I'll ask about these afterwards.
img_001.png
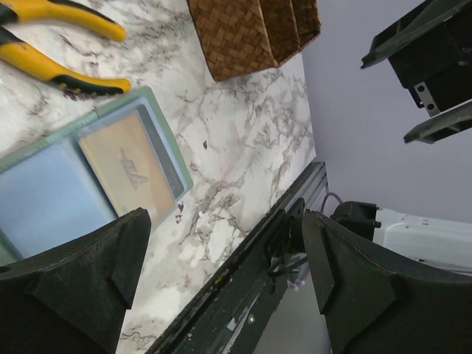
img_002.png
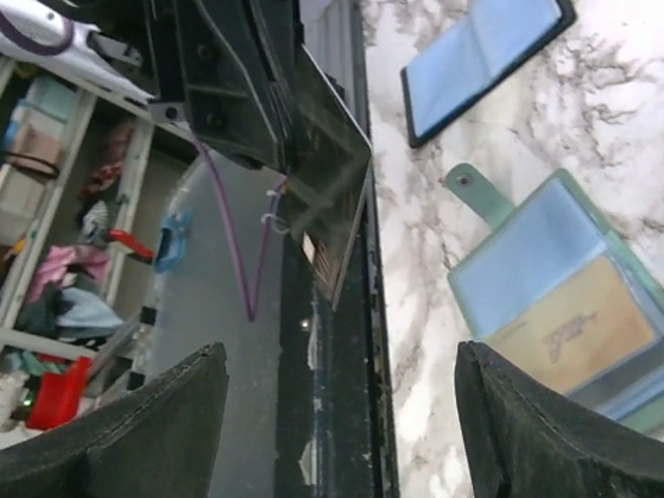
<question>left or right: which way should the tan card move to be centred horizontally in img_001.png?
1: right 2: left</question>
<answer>1</answer>
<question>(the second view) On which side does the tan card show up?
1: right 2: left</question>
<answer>1</answer>
